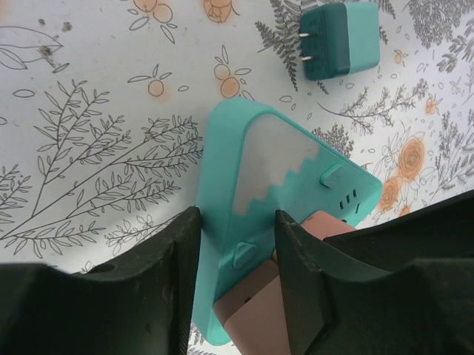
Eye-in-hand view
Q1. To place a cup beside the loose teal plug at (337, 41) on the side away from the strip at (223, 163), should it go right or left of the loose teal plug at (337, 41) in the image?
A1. right

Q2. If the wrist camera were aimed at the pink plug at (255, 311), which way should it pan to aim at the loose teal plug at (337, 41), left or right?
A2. right

